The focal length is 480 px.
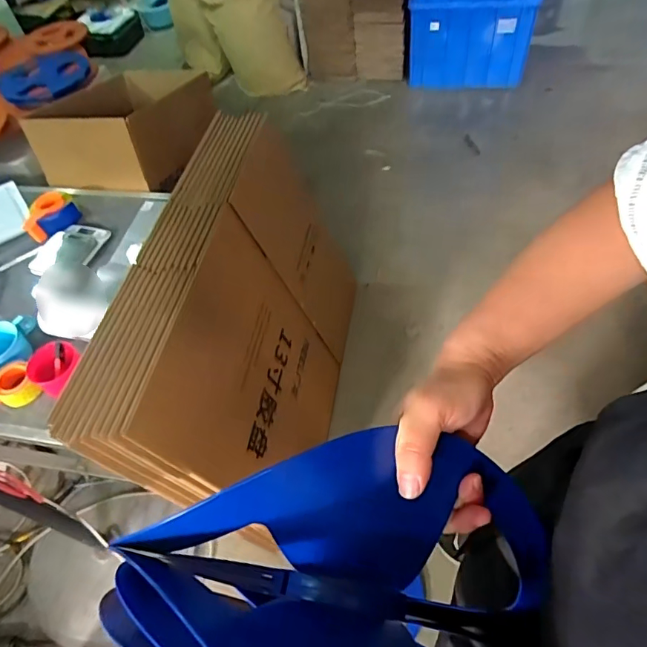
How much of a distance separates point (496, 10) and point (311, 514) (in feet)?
6.69

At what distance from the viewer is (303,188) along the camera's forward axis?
1.62 m

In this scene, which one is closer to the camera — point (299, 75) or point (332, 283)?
point (332, 283)

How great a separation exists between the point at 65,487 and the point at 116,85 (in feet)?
4.39

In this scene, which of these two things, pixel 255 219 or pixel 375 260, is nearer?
pixel 255 219

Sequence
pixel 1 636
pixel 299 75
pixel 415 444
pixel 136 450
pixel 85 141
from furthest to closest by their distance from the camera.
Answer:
pixel 299 75, pixel 85 141, pixel 1 636, pixel 136 450, pixel 415 444

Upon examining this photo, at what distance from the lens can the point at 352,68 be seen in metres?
2.23

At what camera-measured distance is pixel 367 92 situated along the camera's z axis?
2129 mm

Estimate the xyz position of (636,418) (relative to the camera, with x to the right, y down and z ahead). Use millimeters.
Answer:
(161, 49, 244)

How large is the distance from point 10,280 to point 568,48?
2376 millimetres

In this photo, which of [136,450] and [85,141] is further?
[85,141]

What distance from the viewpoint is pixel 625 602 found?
20.9 centimetres

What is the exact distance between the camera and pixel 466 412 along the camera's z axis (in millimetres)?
302

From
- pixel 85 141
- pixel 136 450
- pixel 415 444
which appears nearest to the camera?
pixel 415 444

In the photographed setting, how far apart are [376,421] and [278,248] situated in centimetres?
64.7

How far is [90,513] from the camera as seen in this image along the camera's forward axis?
1250 mm

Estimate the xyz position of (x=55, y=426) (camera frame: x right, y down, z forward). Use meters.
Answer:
(-0.416, 0.160, 0.759)

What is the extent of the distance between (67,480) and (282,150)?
1.14 meters

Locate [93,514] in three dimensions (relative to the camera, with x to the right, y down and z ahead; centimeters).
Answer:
(-58.6, 48.9, 125.0)

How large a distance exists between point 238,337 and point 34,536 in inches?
32.39

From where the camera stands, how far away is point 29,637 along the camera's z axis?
1133mm

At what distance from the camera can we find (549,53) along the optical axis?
205.9 cm

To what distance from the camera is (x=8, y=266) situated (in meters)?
1.28
